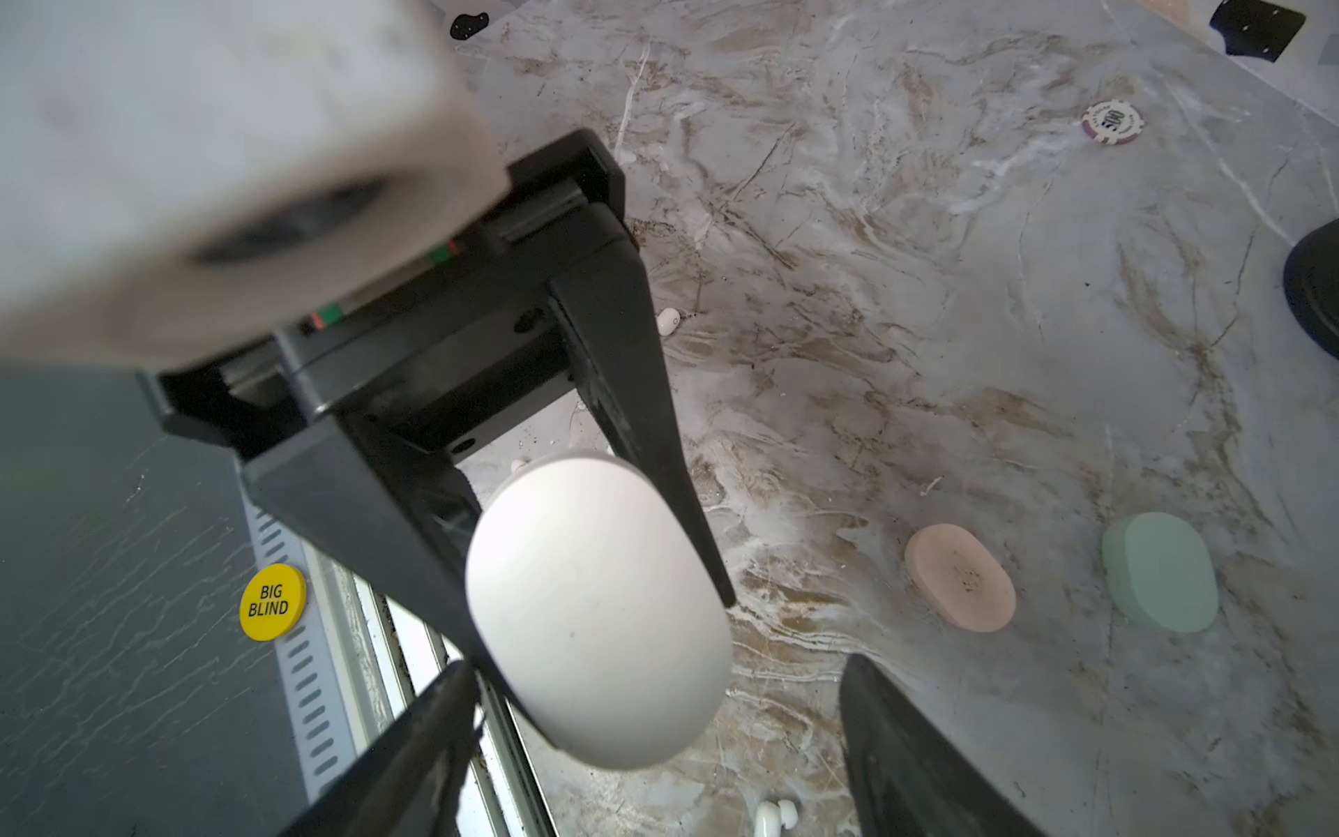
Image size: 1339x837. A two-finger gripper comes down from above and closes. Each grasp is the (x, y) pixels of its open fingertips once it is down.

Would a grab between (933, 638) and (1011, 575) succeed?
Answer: Yes

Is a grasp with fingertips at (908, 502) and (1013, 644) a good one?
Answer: Yes

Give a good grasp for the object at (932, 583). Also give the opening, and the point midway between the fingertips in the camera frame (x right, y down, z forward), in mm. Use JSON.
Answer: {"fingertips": [[908, 610], [988, 543]], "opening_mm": 63, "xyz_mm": [176, 93, 286]}

